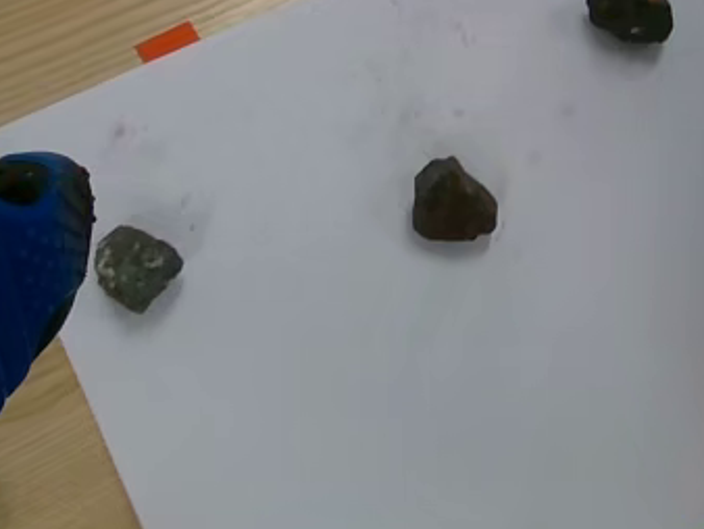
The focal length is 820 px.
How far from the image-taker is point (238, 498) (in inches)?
9.58

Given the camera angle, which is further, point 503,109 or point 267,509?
point 503,109

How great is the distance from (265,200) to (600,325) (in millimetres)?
112

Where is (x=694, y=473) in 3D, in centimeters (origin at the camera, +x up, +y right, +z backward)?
(-6.4, 10.5, -25.5)

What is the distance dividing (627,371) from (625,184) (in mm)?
60

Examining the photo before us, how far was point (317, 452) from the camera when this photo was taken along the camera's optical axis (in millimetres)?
247

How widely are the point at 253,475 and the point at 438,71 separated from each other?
139mm

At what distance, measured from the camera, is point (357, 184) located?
25.9 centimetres

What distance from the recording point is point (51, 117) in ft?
0.832

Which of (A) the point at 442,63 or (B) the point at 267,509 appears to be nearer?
(B) the point at 267,509

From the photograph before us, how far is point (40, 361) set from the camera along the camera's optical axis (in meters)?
0.244

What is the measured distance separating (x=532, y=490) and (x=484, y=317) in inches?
2.09

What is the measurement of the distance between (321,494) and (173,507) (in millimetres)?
43

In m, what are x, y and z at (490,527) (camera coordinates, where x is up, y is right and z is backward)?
(-0.077, 0.041, -0.248)

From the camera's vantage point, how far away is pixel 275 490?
0.803ft

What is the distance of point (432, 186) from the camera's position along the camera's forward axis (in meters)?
0.242

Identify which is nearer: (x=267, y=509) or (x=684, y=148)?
(x=267, y=509)

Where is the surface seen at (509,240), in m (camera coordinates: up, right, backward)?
(0.008, 0.050, -0.261)

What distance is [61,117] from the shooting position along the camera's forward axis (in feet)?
0.833

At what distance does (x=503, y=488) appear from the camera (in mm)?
250
